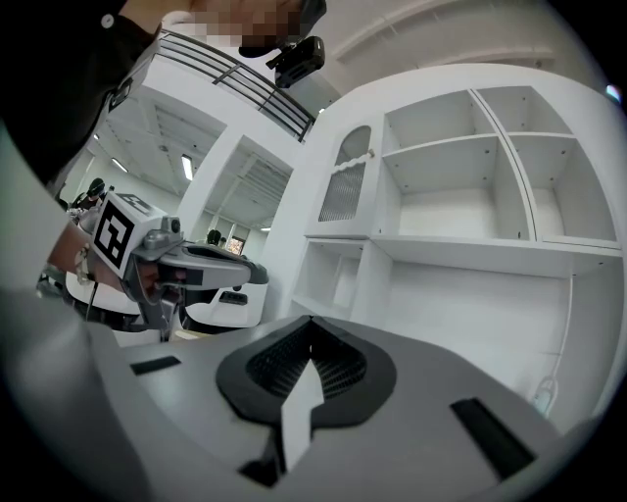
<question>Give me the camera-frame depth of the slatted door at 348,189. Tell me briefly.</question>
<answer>About 52.8 cm.</answer>
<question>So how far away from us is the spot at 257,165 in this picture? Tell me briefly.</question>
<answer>The spot at 257,165 sits about 218.8 cm away.</answer>
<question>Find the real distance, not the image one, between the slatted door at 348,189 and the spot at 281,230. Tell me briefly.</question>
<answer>Straight line: 105.7 cm.</answer>
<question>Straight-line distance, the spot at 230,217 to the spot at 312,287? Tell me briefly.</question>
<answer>614.5 cm or so.</answer>
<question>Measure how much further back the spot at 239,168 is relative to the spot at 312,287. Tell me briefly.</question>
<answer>Approximately 165.9 cm.</answer>
